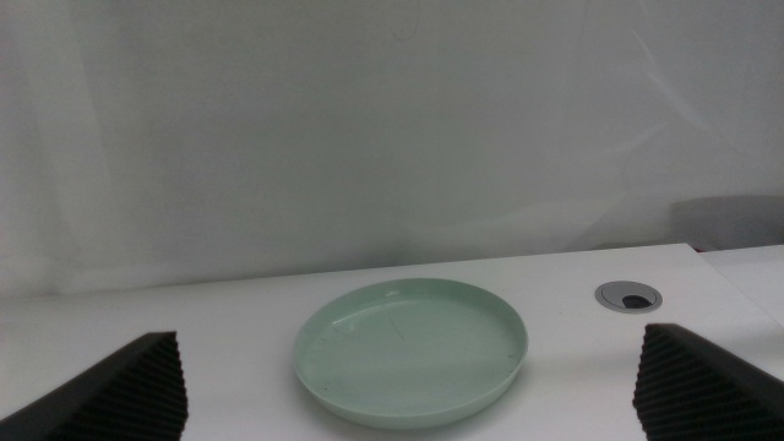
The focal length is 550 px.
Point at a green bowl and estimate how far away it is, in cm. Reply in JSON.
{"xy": [410, 349], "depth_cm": 45.0}
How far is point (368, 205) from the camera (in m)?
0.600
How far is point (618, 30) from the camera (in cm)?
55.7
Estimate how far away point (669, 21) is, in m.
0.561
